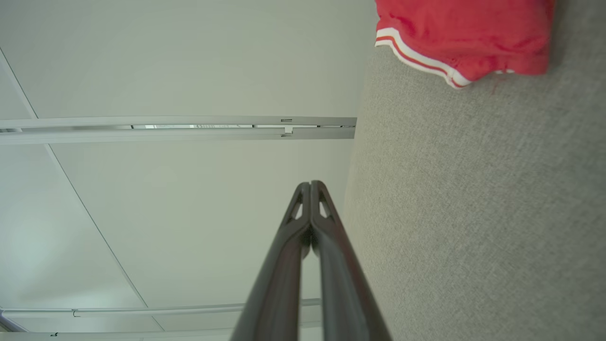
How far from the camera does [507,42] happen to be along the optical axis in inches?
4.14

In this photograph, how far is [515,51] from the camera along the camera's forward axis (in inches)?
4.02

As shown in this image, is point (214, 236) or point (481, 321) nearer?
point (481, 321)

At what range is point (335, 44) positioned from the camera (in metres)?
0.64

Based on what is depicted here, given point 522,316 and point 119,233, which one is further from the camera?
point 119,233

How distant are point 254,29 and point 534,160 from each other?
66.1cm

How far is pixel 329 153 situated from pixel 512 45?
71.1 cm

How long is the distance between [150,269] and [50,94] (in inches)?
30.70

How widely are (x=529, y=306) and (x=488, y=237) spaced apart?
3.9 cm

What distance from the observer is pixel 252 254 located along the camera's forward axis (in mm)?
1036

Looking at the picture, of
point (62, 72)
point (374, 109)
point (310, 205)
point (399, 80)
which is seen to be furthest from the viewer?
point (62, 72)

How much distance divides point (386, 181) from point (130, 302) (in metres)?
1.42

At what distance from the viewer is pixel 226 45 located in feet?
2.05

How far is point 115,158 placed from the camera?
2.438ft

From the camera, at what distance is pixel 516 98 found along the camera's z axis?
0.12 meters

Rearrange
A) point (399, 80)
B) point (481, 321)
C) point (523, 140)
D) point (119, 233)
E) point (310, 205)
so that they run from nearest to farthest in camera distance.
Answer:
1. point (310, 205)
2. point (523, 140)
3. point (481, 321)
4. point (399, 80)
5. point (119, 233)

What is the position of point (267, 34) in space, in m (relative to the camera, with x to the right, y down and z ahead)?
(-0.095, -0.362, 0.616)

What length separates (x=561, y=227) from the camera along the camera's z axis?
4.09 inches

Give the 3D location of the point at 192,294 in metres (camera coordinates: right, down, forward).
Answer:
(-0.548, 0.611, 1.144)

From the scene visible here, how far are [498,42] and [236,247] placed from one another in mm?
1050

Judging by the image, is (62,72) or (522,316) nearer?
(522,316)

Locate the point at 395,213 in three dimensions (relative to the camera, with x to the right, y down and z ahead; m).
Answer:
(0.099, 0.046, 0.253)

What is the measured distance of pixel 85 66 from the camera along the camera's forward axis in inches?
24.46
